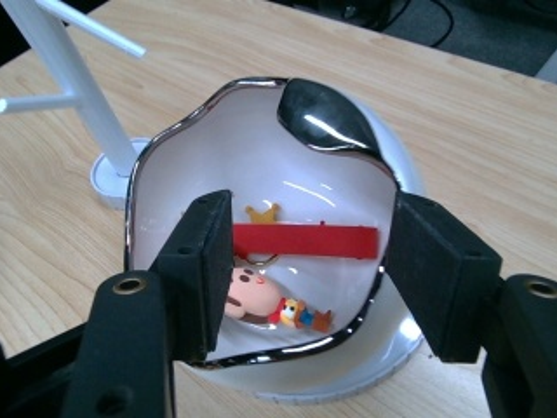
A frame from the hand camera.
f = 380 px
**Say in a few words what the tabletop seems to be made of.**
Light wood or wood laminate

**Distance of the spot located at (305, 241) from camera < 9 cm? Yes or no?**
no

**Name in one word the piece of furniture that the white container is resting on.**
Table

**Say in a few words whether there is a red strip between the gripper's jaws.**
Yes, there is.

